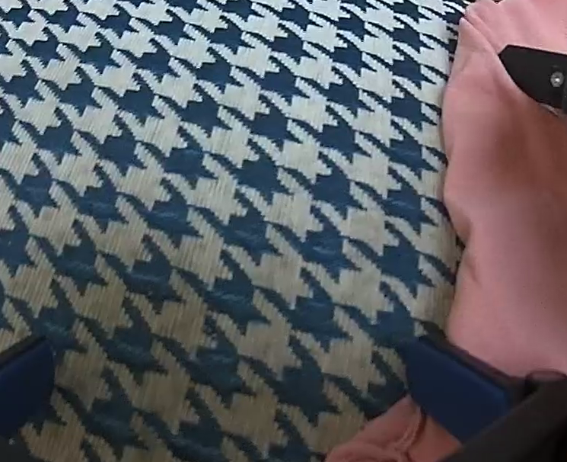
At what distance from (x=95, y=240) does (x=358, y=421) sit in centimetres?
9.5

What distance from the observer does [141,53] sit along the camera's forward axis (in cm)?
21.1

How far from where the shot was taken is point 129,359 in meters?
0.152

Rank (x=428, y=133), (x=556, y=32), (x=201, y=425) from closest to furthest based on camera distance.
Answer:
(x=201, y=425) < (x=428, y=133) < (x=556, y=32)

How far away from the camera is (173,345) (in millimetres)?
155

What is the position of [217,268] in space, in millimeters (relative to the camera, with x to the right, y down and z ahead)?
(-20, 11, 167)

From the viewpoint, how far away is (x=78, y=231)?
0.171 metres

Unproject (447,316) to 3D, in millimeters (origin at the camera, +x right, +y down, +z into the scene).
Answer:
(50, 26, 165)

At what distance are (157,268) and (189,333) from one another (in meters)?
0.023

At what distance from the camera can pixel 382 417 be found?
5.53 inches

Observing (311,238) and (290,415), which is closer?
(290,415)

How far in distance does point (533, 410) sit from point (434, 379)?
4.4cm

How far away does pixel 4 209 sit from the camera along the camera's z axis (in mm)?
172

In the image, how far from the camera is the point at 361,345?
0.159 m

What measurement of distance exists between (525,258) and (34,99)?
0.595 feet

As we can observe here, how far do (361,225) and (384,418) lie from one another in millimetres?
63

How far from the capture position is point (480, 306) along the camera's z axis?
15.5cm

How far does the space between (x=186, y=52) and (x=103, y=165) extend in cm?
6.0

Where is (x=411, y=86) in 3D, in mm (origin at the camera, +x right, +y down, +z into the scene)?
(50, -56, 212)

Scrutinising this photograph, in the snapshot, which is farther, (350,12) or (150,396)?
(350,12)

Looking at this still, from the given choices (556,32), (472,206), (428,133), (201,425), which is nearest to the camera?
(201,425)

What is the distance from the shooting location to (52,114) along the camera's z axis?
0.193 meters

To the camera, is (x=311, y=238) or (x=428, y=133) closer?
(x=311, y=238)
